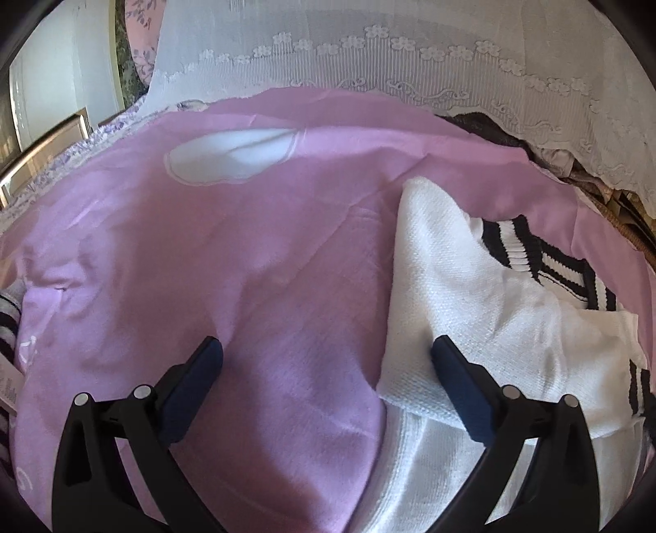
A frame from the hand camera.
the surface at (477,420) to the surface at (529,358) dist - 9 centimeters.
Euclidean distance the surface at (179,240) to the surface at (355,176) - 16 centimeters.
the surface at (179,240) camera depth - 16 centimeters.
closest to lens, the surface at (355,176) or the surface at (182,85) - The surface at (355,176).
